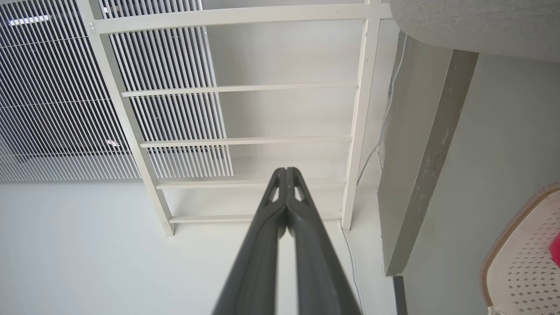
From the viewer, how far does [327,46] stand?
0.861 m

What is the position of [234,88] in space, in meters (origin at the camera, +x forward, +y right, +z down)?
(0.713, -0.147, -0.229)

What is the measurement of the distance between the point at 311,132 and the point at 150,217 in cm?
90.4

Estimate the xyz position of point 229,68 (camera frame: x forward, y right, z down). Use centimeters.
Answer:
(91.6, -21.1, -37.7)

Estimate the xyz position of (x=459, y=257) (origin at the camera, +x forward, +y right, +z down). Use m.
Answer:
(0.607, 0.536, 0.300)

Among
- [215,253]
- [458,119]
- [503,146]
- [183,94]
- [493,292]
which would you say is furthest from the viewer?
[215,253]

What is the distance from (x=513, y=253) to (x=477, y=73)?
0.431 meters

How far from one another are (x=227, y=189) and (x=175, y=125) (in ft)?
1.310

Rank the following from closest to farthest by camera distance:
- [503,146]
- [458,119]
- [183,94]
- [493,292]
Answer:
[493,292] → [503,146] → [458,119] → [183,94]

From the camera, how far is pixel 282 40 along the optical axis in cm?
85.7

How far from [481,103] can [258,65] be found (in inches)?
29.89

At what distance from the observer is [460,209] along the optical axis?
0.604 meters

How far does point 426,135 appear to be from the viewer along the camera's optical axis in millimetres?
630

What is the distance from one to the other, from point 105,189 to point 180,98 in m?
0.745

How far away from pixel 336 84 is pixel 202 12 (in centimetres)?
45.7

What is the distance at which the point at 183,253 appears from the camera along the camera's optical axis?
39.27 inches

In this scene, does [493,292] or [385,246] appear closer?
[493,292]

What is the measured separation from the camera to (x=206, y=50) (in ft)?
2.328

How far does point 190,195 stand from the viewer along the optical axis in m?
1.072

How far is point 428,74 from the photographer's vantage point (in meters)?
0.603

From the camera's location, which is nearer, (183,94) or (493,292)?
(493,292)

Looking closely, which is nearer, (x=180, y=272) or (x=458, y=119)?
(x=458, y=119)

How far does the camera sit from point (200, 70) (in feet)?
2.433
